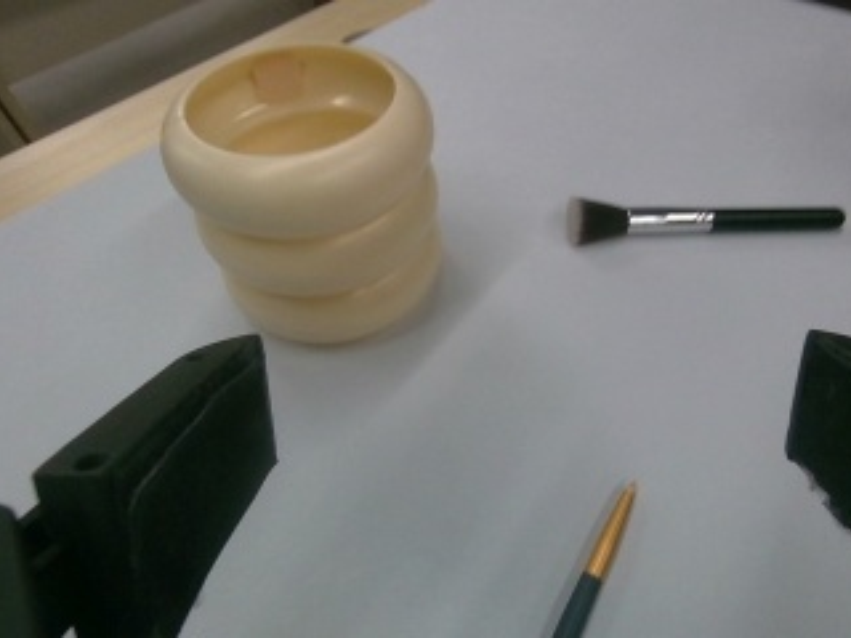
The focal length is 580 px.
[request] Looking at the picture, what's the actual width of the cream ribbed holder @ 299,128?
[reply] 10 cm
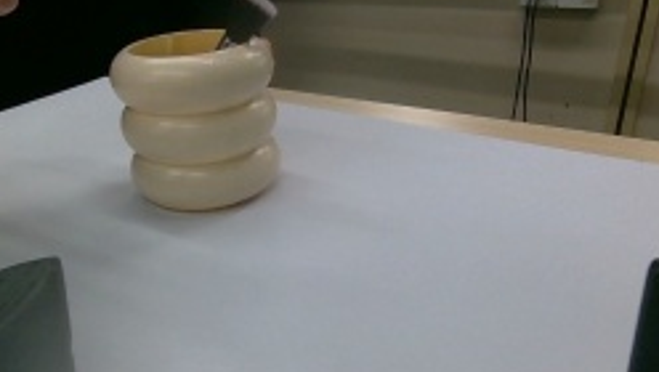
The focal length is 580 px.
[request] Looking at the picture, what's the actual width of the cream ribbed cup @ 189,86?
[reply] 10 cm
